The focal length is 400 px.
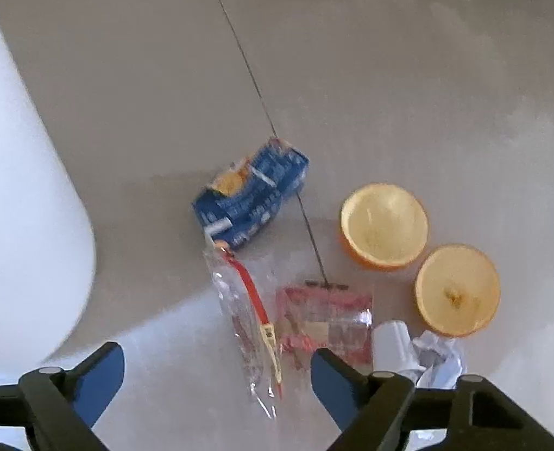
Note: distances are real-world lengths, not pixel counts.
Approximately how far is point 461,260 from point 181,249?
0.803ft

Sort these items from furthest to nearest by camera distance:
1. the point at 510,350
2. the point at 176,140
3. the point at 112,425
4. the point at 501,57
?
1. the point at 501,57
2. the point at 176,140
3. the point at 510,350
4. the point at 112,425

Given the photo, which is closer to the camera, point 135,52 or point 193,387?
point 193,387

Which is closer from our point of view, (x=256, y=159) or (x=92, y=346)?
(x=92, y=346)

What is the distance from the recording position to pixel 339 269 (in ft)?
1.15

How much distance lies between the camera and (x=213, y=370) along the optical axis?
29.6cm

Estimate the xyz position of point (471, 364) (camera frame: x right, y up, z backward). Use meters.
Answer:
(0.176, -0.117, -0.312)

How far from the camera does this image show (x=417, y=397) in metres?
0.08

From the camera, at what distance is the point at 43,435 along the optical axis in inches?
2.29

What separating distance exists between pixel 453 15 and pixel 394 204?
42.1 cm

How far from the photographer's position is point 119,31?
17.11 inches

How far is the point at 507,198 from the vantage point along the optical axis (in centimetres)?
40.3

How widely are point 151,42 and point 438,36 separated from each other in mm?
381

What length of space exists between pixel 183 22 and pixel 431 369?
18.09 inches

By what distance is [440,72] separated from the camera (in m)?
0.45

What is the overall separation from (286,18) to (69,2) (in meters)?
0.32

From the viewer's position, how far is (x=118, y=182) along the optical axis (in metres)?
0.38

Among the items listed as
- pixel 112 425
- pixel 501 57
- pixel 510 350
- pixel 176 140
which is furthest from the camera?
pixel 501 57

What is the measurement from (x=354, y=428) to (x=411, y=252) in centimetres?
27.2

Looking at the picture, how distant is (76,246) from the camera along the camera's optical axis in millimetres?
269

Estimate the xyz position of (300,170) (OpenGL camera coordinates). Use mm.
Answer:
(20, 48, -346)

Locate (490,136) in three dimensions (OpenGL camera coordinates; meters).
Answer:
(0.260, 0.111, -0.432)
